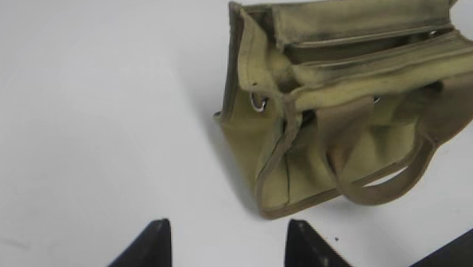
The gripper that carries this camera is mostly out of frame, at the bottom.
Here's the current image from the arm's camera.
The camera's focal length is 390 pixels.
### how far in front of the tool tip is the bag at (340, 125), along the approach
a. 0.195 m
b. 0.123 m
a. 0.195 m

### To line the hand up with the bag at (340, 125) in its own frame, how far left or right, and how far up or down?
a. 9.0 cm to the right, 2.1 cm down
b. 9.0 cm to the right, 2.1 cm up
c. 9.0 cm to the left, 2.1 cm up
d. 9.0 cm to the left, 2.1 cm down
a. 9.0 cm to the right, 2.1 cm down

